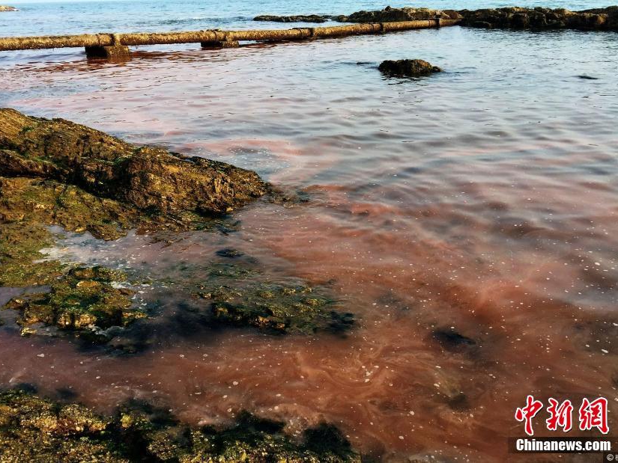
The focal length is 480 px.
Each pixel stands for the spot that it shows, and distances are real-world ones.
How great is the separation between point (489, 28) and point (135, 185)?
3242 centimetres

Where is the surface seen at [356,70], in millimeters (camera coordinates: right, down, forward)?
(1772, -6070, 18022)

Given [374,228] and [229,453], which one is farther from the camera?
[374,228]

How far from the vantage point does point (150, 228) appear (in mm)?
5686

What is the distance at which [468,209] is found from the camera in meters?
6.44

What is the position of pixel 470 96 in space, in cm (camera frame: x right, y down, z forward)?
(448, -376, 1334)

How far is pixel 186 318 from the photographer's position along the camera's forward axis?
416 centimetres

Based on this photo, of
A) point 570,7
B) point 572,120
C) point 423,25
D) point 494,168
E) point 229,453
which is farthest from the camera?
point 570,7

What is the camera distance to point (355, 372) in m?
3.64

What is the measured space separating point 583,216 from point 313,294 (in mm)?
3857

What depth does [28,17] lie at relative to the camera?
7485 cm

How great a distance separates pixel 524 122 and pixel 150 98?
9.71 meters

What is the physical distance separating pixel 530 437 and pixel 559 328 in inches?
52.8

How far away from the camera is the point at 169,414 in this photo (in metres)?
3.13

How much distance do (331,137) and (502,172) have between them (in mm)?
3451

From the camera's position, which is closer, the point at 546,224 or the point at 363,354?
the point at 363,354

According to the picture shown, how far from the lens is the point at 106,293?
4.35 meters

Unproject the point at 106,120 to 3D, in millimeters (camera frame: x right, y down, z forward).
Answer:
(-4662, -2554, 10866)

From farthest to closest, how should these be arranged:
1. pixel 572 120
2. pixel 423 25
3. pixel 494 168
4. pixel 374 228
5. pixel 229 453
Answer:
1. pixel 423 25
2. pixel 572 120
3. pixel 494 168
4. pixel 374 228
5. pixel 229 453

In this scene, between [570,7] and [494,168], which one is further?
[570,7]

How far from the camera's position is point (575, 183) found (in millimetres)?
7097

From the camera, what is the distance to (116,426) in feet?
9.77

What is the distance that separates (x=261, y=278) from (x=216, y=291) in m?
0.51
